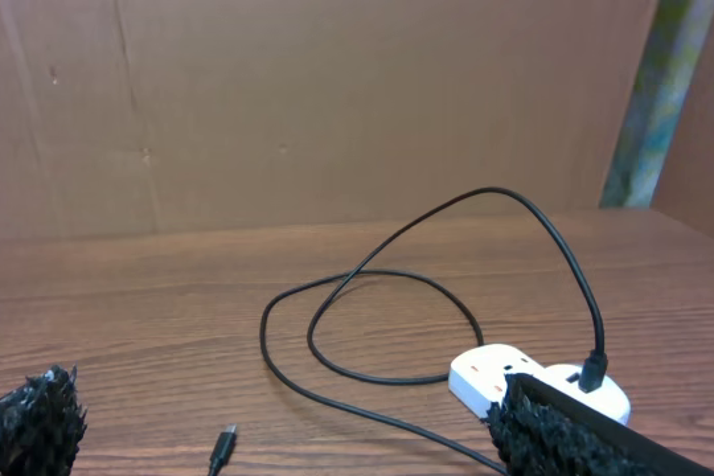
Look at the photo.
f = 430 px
**Question:** Spin the picture a full turn in its own plane. Which side of the white adapter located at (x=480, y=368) is the black plug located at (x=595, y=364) on then, right or left?
**Answer:** Right.

**Question:** If we want the white adapter and the black plug less likely to touch, which way should the black plug be nudged sideways in the picture, left or right?
**Answer:** Right.

